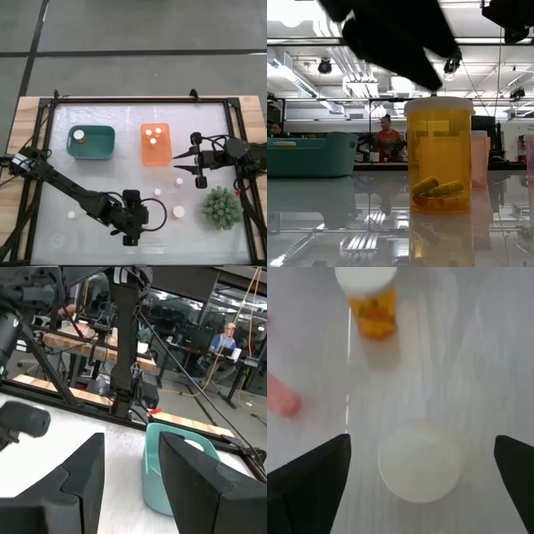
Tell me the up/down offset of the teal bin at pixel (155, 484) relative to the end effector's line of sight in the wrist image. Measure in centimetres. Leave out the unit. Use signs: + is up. -20.6
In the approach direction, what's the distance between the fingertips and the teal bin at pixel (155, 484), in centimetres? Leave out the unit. 22.8
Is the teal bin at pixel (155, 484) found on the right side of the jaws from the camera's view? yep
